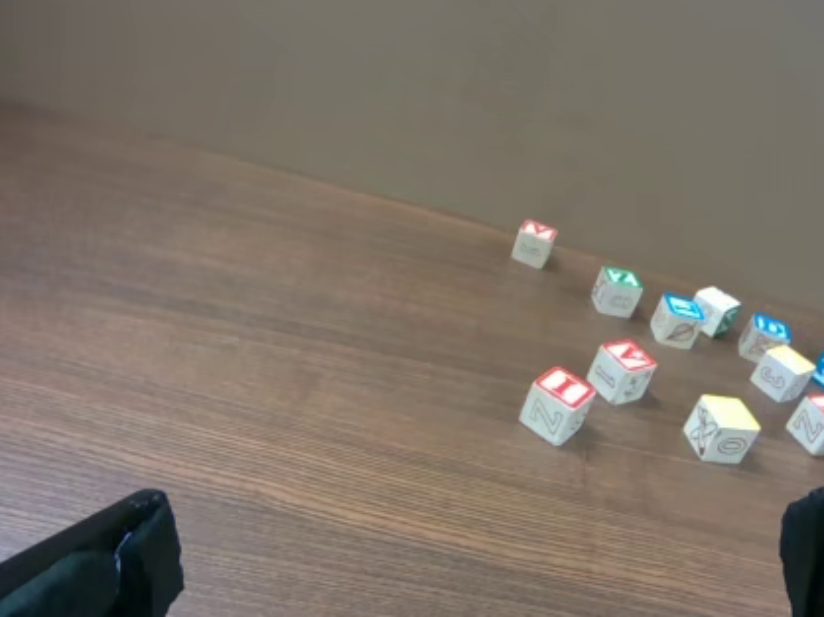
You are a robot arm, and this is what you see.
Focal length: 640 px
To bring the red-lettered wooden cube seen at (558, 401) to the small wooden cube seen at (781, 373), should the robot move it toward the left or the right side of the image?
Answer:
Right
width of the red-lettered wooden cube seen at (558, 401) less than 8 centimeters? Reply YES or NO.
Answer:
YES
